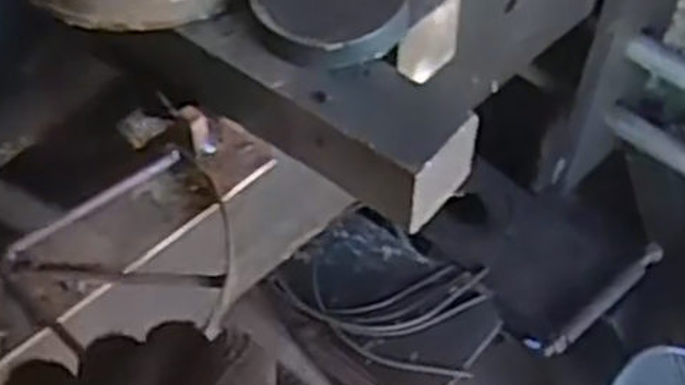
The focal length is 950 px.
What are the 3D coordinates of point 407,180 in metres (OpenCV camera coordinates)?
(0.030, -0.005, 0.450)

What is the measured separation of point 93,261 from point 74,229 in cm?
2.0

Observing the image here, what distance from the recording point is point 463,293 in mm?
1103

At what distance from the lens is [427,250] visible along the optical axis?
1132mm

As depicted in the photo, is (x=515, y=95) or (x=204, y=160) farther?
(x=515, y=95)

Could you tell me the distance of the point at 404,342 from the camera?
107.1cm

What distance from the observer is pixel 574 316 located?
3.524 ft

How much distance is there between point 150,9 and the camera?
1.590ft

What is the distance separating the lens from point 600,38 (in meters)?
0.823

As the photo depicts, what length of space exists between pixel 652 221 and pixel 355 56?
0.901 metres

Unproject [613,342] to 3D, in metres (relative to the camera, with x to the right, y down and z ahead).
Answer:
(0.351, 0.195, 1.239)

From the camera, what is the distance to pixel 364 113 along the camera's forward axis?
468 mm

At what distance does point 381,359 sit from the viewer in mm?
1058

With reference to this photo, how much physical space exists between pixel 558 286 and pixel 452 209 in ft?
0.519

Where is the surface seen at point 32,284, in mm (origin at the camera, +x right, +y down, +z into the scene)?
(-150, 44, 447)

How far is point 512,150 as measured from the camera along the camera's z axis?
1242 millimetres

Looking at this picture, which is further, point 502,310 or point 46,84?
point 502,310

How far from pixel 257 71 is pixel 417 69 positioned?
0.318ft

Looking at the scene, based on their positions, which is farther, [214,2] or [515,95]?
[515,95]

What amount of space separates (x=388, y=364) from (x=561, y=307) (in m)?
0.204

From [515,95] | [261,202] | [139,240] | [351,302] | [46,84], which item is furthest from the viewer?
[515,95]

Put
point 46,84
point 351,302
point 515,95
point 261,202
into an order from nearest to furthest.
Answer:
point 261,202 → point 46,84 → point 351,302 → point 515,95

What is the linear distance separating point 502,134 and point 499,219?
12.7 cm
